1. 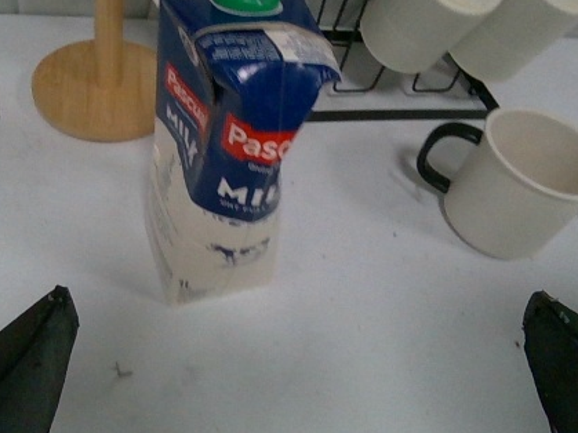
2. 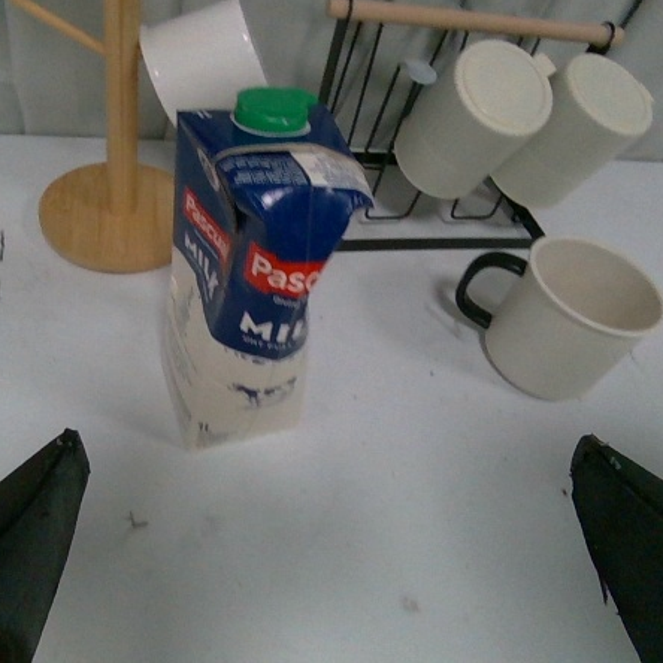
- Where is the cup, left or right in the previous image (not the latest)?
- Right.
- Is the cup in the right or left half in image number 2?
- Right.
